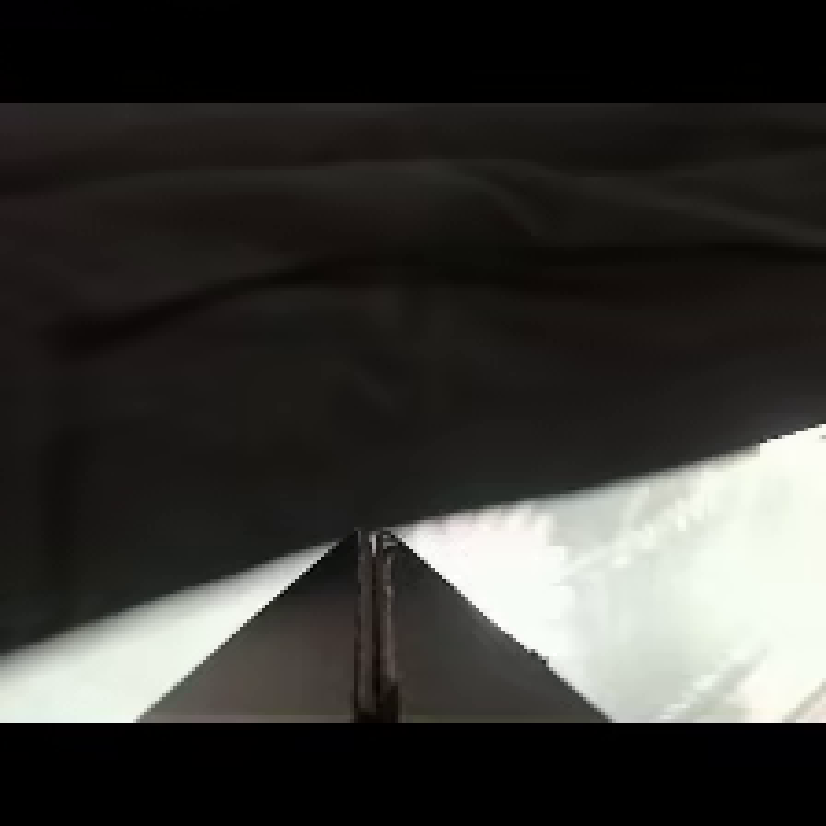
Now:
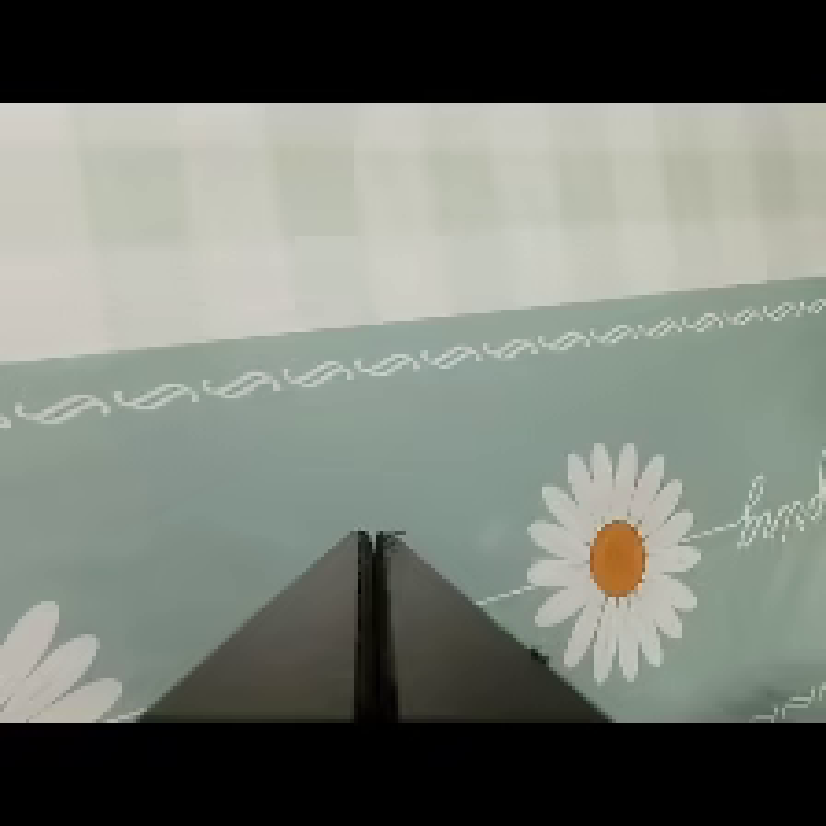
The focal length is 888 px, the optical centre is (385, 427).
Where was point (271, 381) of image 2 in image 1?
out of view
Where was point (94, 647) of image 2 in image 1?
out of view
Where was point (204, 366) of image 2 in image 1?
out of view
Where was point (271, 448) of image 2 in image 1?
out of view
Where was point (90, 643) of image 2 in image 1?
out of view
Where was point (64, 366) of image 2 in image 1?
out of view
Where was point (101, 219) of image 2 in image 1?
out of view
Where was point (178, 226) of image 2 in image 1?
out of view
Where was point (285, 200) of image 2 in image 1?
out of view
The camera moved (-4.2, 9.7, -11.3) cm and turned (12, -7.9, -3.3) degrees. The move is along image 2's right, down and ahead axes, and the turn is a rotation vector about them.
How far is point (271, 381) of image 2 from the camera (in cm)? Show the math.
Same point in image 1: out of view, so can't triangulate
Estimated depth: about 35.7 cm
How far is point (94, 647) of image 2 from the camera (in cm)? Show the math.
Same point in image 1: out of view, so can't triangulate
Estimated depth: about 31.6 cm
